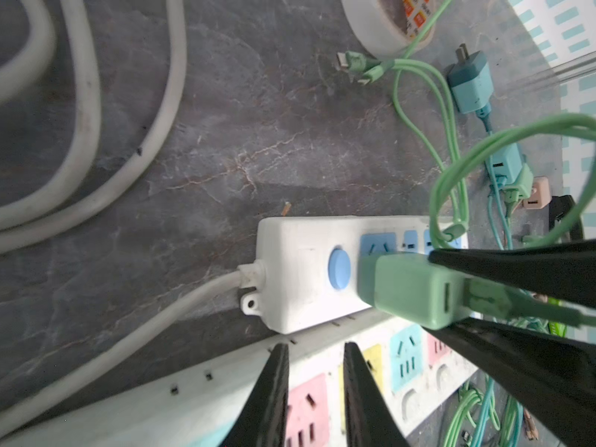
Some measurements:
The distance from the camera to the spot at pixel (112, 120) comes out to 11 centimeters.
Between the spot at pixel (224, 71) and the spot at pixel (44, 234), the one more in the foreground is the spot at pixel (44, 234).
The z-distance from the camera to the round blue button seen at (338, 269) is 13 centimeters.
When the mint plug seen at (409, 294) and the spot at pixel (373, 171) are compared by camera distance, the farther is the spot at pixel (373, 171).
Looking at the spot at pixel (88, 147) and the spot at pixel (488, 92), what sits nearer the lens is the spot at pixel (88, 147).
The range from the camera to the spot at pixel (407, 40) is 17 centimeters.
